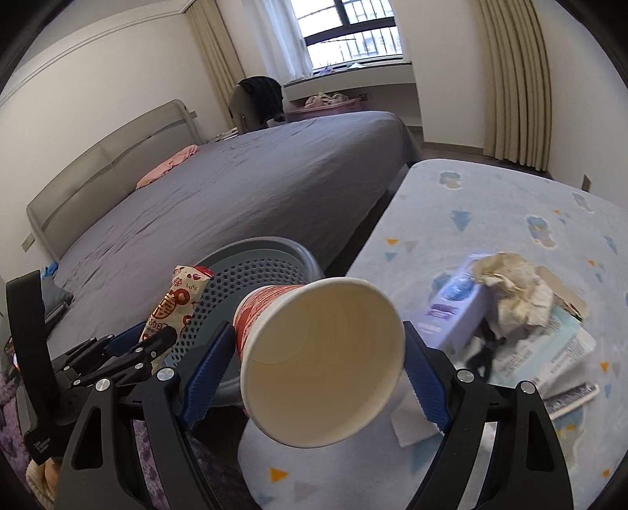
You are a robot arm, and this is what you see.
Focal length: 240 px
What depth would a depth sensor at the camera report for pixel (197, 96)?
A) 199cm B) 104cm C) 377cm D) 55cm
A
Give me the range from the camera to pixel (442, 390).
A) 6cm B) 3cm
A
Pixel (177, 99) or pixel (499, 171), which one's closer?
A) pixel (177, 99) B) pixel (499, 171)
B
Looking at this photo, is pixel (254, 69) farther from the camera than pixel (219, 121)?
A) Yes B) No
B
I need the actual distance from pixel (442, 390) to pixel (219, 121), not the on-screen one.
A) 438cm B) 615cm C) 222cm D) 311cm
D
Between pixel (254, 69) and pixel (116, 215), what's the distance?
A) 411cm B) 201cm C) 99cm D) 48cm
B
